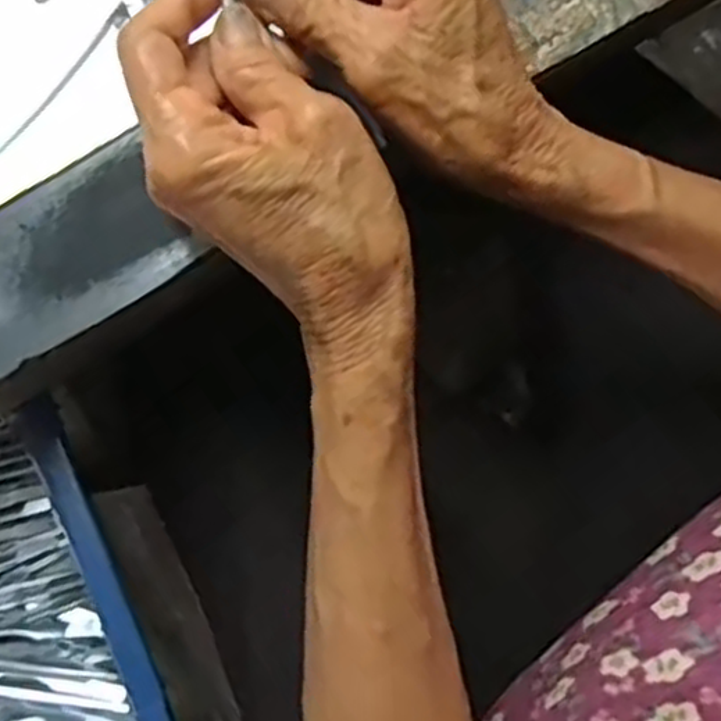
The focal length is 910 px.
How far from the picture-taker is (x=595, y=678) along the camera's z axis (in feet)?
0.98

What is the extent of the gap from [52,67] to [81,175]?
51 mm

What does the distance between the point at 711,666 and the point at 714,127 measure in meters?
0.33

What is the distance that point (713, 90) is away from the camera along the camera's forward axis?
1.09 metres

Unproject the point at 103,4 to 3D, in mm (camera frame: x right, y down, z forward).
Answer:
(-99, -137, 328)

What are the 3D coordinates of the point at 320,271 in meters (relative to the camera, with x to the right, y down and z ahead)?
(-0.011, -0.025, 0.250)

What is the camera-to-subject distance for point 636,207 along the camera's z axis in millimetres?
285

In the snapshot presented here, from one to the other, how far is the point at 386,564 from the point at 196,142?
0.435 ft

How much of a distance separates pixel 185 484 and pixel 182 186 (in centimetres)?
35.9

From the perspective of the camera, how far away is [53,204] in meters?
0.31

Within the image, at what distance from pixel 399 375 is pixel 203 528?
33.7 centimetres

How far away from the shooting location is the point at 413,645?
0.932 ft

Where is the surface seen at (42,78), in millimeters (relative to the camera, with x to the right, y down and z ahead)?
(-121, -106, 323)

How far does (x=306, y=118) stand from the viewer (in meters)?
0.24

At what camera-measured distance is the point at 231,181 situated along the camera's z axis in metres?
0.24

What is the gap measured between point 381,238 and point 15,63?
17.6 cm

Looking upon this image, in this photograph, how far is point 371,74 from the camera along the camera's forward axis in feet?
0.82

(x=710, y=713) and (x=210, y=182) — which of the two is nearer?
(x=210, y=182)

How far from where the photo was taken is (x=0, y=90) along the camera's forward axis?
1.060 ft
